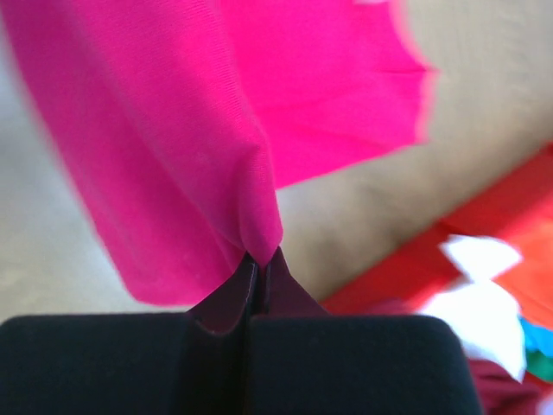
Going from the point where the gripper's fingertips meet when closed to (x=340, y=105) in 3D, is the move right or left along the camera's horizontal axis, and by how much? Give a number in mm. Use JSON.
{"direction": "right", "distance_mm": 54}

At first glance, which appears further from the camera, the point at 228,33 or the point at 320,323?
the point at 228,33

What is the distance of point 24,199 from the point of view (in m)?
0.22

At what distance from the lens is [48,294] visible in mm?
250

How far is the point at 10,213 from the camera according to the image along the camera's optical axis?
0.732 feet

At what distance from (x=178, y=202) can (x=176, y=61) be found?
8.2 centimetres

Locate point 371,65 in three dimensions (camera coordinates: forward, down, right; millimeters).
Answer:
(265, -113, 73)

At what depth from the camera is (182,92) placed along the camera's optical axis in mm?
146

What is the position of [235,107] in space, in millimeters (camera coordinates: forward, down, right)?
(148, -44, -19)

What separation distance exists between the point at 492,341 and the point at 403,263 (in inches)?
5.48

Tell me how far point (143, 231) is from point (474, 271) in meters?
0.23

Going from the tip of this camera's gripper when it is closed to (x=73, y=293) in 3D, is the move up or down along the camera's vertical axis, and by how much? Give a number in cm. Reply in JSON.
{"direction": "down", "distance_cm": 4.4}

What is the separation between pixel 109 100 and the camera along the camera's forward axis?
0.628 feet

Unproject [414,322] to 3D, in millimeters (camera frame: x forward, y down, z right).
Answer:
(33, 11, 13)

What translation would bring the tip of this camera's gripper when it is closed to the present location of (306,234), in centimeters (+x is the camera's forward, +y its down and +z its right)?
(15.6, 0.3, 3.1)

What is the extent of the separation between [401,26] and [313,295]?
0.25 m

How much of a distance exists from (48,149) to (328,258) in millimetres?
239

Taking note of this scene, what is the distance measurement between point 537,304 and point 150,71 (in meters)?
0.40

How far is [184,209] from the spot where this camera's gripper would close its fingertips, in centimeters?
7.2

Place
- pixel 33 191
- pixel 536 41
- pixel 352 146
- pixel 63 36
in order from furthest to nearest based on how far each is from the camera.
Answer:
1. pixel 536 41
2. pixel 352 146
3. pixel 33 191
4. pixel 63 36

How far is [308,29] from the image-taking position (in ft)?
0.78

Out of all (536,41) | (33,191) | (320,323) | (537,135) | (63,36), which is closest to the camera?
(320,323)

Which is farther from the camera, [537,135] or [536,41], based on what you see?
[537,135]

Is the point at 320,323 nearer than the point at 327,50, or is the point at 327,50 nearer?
the point at 320,323

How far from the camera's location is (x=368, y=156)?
0.30 meters

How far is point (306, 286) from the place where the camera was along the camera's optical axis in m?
0.33

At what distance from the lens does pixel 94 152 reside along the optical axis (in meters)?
0.21
